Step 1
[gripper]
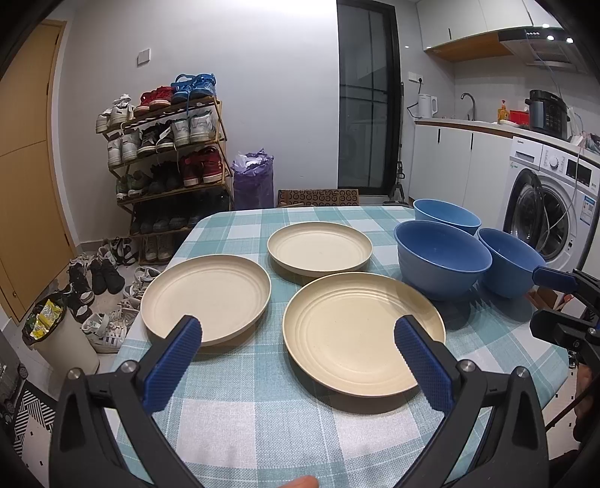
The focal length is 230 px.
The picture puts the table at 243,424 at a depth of 16.4 cm.
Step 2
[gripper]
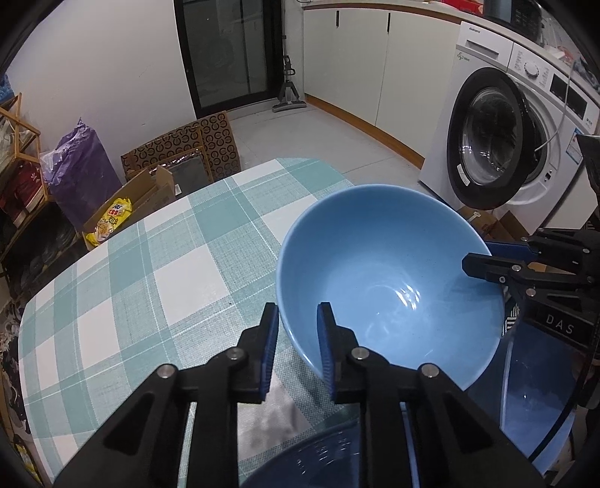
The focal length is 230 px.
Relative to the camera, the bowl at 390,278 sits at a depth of 20.5 cm.
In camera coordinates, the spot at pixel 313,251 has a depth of 17.7 cm.
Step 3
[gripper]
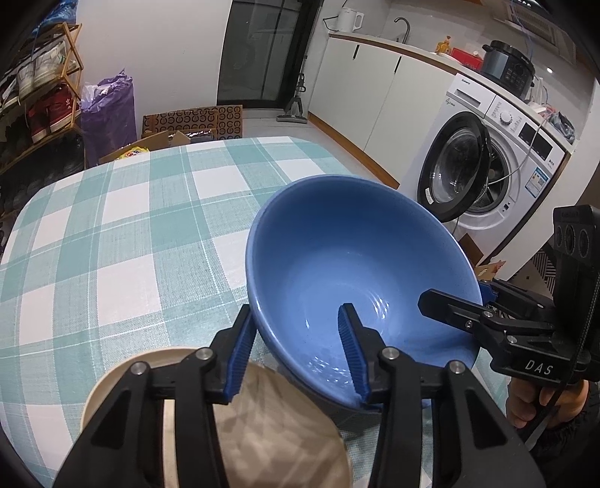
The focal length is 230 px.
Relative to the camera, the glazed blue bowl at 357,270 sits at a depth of 20.6 cm.
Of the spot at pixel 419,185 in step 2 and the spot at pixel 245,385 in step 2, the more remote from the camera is the spot at pixel 419,185 in step 2.
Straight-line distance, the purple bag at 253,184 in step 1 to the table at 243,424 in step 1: 95.5 cm.
